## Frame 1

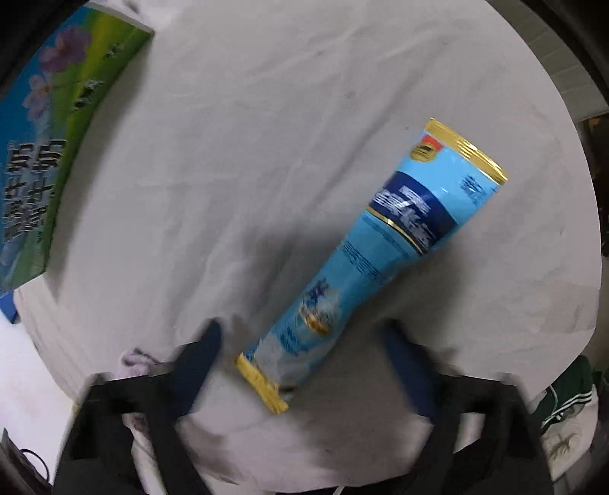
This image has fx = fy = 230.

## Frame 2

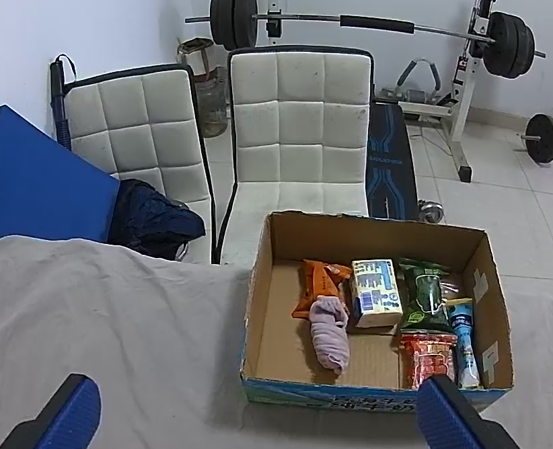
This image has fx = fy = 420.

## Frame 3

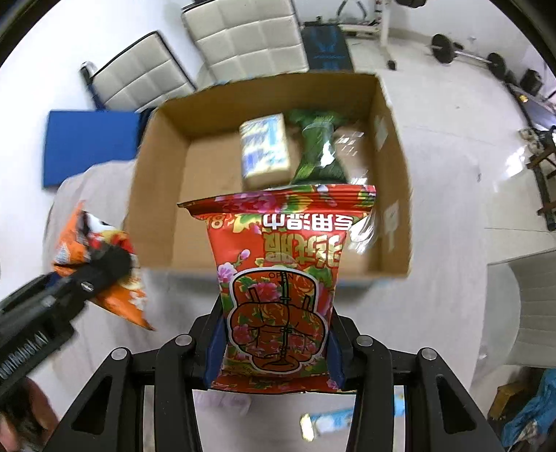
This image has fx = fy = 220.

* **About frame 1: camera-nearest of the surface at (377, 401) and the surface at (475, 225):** surface at (475, 225)
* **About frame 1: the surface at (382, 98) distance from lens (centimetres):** 9.4
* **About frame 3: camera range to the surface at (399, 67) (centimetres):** 122.4
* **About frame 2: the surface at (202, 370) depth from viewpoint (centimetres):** 57.5
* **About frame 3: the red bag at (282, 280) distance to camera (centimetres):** 8.0
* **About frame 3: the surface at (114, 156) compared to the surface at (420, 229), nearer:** surface at (420, 229)
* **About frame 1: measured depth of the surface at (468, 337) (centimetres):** 10.9
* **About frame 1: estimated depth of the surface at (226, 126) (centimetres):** 11.4
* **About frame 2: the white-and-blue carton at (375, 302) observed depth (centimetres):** 56.5
